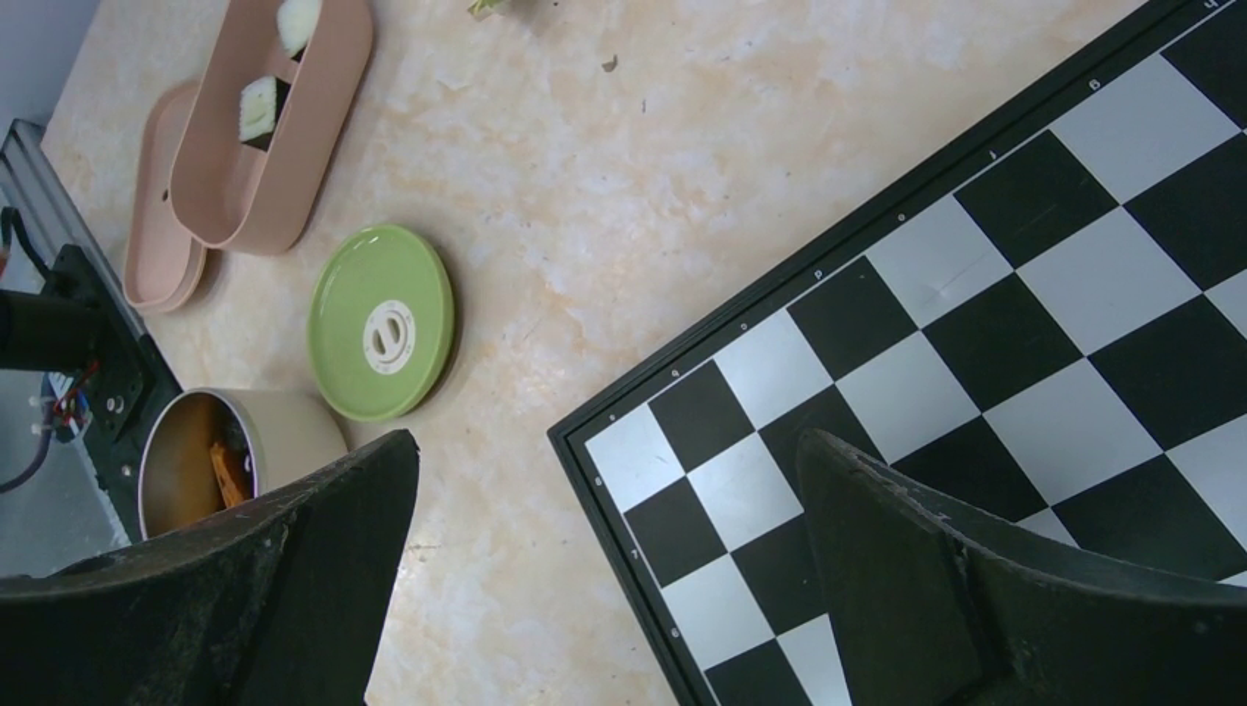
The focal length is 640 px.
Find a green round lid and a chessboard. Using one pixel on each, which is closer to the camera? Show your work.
Green round lid: at (383, 302), depth ≈ 37.3 cm
Chessboard: at (997, 330), depth ≈ 21.7 cm
Comparison: 21.7 < 37.3
Closer to the camera: chessboard
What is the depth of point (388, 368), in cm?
36.5
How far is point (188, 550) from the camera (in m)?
0.08
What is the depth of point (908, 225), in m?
0.23
